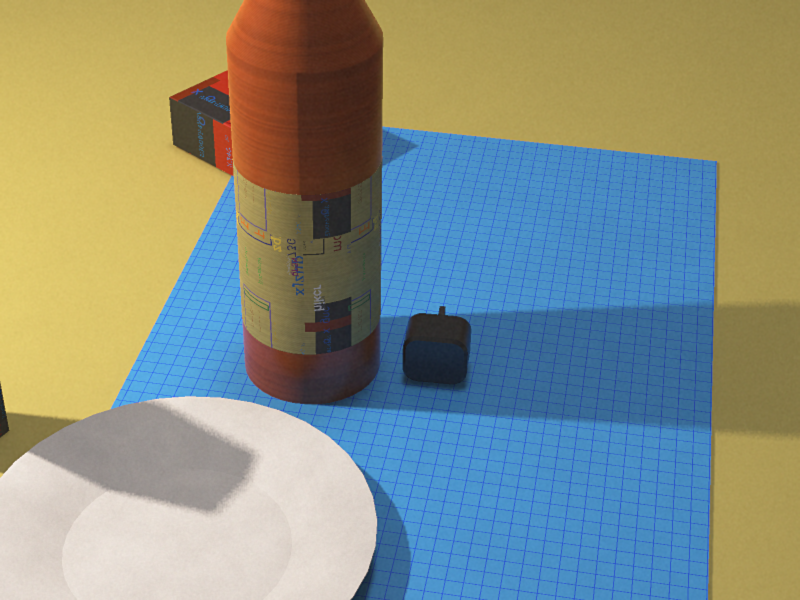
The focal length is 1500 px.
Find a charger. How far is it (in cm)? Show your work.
Pixel: (436, 348)
Edges: (433, 382), (440, 306)
Span in pixels = √((440 − 433)² + (382 − 306)²) = 76 px
Actual span ≈ 5.2 cm
Distance from the camera = focal length × actual span ÷ span in pixels = 1500 × 5.2 ÷ 76 = 102.6 cm
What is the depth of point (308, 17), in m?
0.801
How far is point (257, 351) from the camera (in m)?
0.936
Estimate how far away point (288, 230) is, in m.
0.866
